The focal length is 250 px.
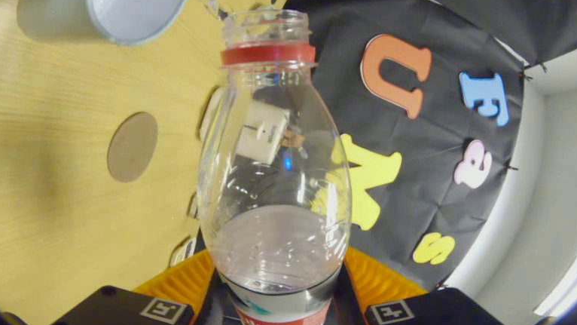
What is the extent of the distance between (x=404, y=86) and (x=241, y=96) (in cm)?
92.7

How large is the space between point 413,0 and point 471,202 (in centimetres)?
112.2

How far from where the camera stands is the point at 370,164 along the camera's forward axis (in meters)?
0.855

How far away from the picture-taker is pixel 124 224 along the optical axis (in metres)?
0.356

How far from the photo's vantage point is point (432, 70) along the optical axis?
0.832 m

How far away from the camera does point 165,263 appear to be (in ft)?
1.901

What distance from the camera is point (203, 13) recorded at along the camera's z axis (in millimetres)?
336

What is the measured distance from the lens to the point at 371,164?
855mm

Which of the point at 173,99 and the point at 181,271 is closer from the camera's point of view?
the point at 181,271

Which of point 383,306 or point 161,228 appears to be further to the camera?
point 161,228

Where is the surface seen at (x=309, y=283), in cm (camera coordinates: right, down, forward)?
(0.9, 5.6, 8.9)

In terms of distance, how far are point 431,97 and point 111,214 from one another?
109.4cm

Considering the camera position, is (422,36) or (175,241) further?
(422,36)

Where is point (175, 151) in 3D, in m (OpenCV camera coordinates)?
(-0.232, -0.023, 0.469)

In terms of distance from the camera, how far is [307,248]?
0.280ft

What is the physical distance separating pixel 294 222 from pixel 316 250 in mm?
17

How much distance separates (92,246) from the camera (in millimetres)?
269

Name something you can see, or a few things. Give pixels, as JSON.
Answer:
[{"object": "pale wooden table", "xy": [18, 170]}, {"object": "white room wall", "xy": [575, 149]}]
